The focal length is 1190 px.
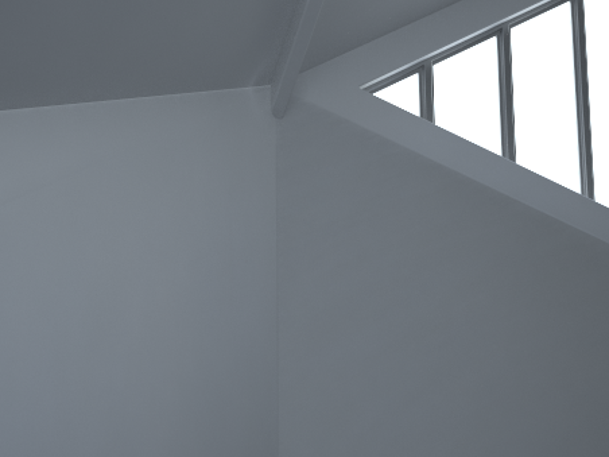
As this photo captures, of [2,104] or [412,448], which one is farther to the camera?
[412,448]

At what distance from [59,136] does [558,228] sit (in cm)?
785

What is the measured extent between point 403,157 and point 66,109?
5.61m

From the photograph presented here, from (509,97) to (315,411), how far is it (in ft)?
18.4

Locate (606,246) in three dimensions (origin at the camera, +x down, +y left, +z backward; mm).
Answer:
(247, -4259, -17004)

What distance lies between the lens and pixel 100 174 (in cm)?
1213

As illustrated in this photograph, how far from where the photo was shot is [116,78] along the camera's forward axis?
490 inches

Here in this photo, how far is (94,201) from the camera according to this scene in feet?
39.4

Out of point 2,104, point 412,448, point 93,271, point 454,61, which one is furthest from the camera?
point 454,61

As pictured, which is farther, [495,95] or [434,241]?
[495,95]

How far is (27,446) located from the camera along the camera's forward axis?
35.3 feet

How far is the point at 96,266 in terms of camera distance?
11.9 metres

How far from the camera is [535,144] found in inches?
694

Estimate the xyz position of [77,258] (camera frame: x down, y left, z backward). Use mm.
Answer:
(291, 2231, -11668)

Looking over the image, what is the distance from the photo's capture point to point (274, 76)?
15432 millimetres

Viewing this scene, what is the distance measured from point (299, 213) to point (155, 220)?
2998mm

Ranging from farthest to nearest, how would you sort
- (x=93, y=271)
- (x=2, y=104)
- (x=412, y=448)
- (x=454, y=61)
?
(x=454, y=61), (x=412, y=448), (x=93, y=271), (x=2, y=104)

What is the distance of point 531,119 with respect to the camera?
58.0ft

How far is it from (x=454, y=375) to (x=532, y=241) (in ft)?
7.36

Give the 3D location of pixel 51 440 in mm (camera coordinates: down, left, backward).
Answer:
(1974, 2358, -11073)

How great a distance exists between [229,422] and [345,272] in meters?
2.76

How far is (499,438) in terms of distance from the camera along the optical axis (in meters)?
15.9

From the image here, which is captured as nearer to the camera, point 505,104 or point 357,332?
point 357,332
